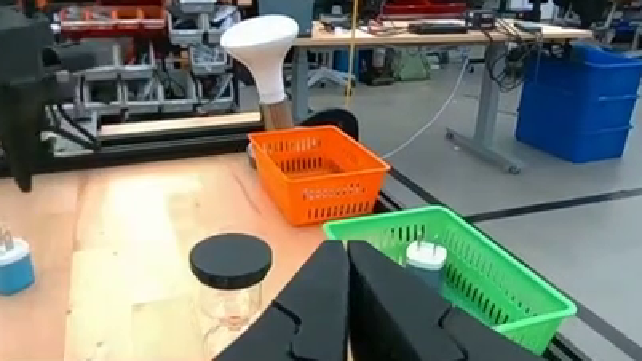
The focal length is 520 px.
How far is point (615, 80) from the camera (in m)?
3.107
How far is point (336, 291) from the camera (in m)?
0.079
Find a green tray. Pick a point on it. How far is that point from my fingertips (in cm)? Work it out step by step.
Where the fingertips would meet: pixel (342, 261), depth ≈ 10.9 cm
Green tray: pixel (481, 273), depth ≈ 39.9 cm
Ahead = object depth - fingertip depth = 39.9 - 10.9 = 29.0 cm
Right of the fingertips ≈ 13.6 cm
Down from the fingertips ≈ 5.9 cm
Distance = sqrt(ahead^2 + right^2 + down^2) = sqrt(29.0^2 + 13.6^2 + 5.9^2) = 32.6 cm
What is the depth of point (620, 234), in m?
2.432
